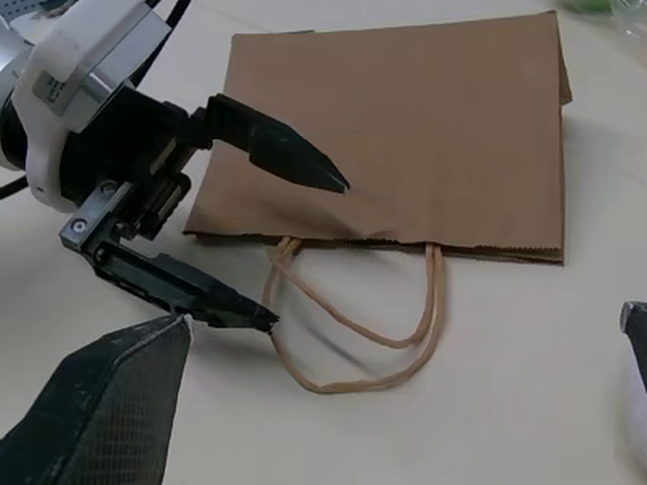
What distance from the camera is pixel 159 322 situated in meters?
0.09

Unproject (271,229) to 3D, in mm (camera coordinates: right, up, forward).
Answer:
(-28, 7, 342)

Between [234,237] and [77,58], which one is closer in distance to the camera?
[77,58]

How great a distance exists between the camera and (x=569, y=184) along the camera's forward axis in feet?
1.13

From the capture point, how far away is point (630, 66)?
1.428 feet

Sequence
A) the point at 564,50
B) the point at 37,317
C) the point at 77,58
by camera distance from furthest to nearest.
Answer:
1. the point at 564,50
2. the point at 37,317
3. the point at 77,58

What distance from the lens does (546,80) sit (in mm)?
357

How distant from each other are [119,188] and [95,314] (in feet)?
0.29

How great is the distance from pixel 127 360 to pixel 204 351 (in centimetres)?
21.8

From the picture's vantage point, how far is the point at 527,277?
29.6 centimetres

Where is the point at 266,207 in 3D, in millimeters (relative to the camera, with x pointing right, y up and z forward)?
(-31, 19, 353)

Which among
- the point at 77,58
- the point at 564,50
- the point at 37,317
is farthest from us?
the point at 564,50

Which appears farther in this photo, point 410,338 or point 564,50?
point 564,50

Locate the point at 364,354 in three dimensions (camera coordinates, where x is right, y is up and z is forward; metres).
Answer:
(0.018, -0.050, 0.278)

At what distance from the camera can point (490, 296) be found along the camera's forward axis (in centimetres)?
29.0

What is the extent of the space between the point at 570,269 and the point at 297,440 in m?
0.15

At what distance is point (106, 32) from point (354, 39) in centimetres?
21.8

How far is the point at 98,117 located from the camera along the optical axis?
0.25 metres

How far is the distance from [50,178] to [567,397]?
22.7 centimetres

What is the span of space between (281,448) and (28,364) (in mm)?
138

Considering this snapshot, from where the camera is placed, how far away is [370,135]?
14.52 inches

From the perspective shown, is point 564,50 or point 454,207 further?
point 564,50

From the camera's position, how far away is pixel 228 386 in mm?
273
